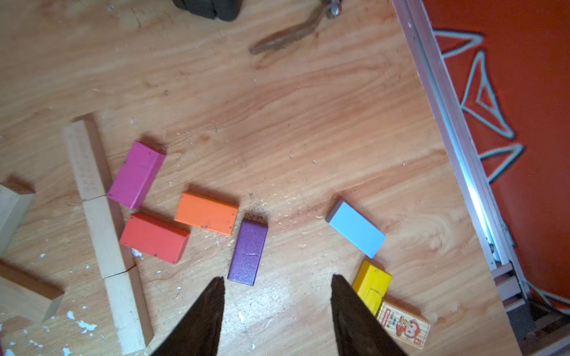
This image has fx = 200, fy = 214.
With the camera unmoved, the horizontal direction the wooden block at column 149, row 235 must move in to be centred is right.
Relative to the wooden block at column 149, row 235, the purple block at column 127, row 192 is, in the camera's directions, 22 millimeters to the left, 42 millimeters up and 1 millimeter back.
